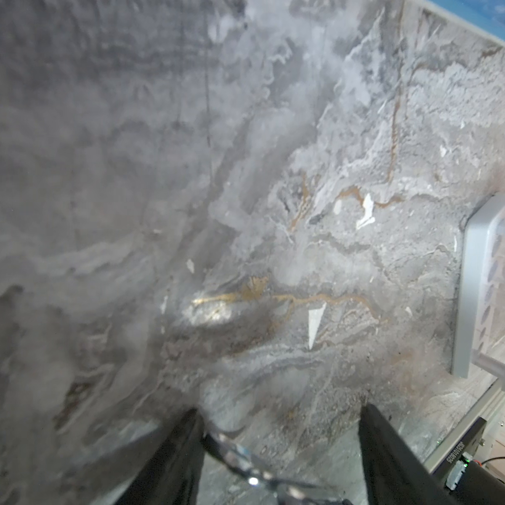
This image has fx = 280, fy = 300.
[request] Based on the image, should the gripper go left or right to approach the rack at pixel x=475, y=284?
[reply] Right
[request] Would the scissors at pixel x=234, y=459 be too far for the gripper if its fingertips can move just 2.1in? True or false?
[reply] False
[request] On the screen, to get to the scissors at pixel x=234, y=459, which vertical direction does the rack at pixel x=475, y=284 need to take?
[reply] Down
[request] Thinking about the scissors at pixel x=234, y=459, would the rack at pixel x=475, y=284 need to go farther away from the camera or closer to the camera to end up in the same spot?
[reply] Closer
